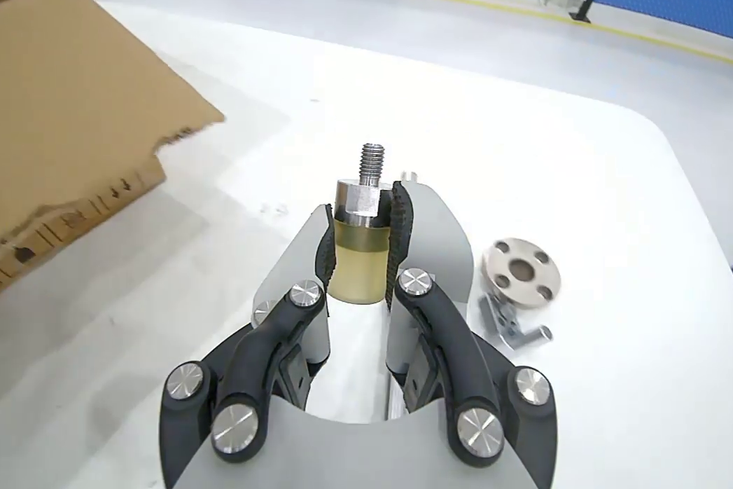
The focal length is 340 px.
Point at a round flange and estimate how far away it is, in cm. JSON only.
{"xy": [521, 273], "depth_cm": 25.1}
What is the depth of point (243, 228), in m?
0.275
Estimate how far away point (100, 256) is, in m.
0.252
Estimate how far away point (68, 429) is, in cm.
18.4
